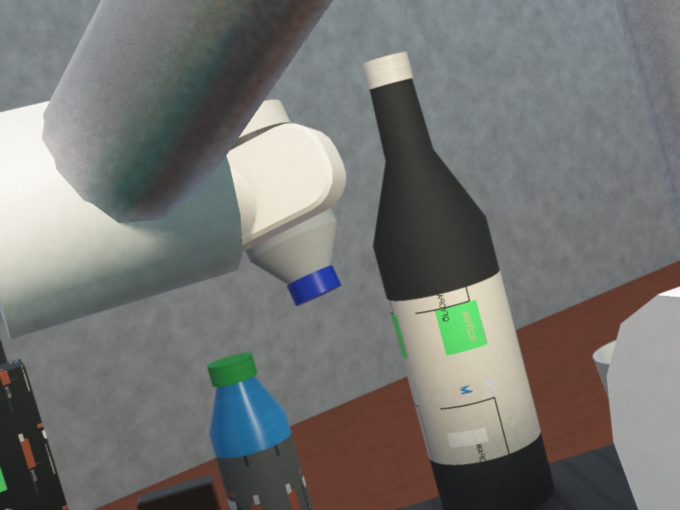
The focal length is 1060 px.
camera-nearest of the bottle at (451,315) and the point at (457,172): the bottle at (451,315)
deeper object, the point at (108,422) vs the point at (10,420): the point at (108,422)
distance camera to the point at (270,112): 618 millimeters
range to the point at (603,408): 2835 millimeters
